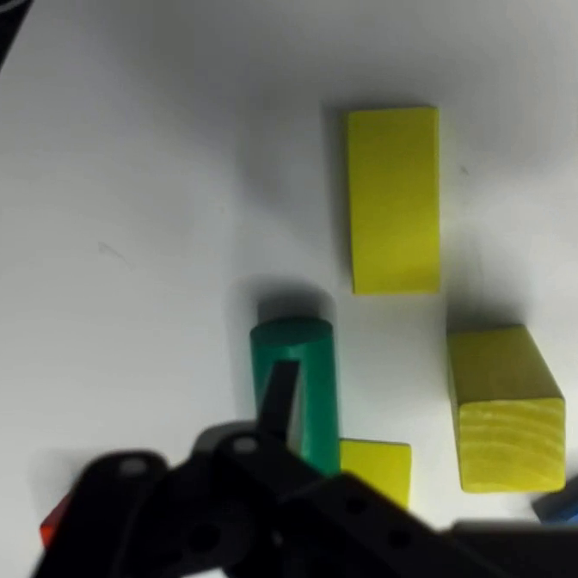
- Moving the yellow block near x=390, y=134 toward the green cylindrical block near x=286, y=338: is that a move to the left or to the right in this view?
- left
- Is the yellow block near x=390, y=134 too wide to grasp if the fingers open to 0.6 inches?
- yep
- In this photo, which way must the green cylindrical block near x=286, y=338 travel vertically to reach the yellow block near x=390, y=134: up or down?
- up
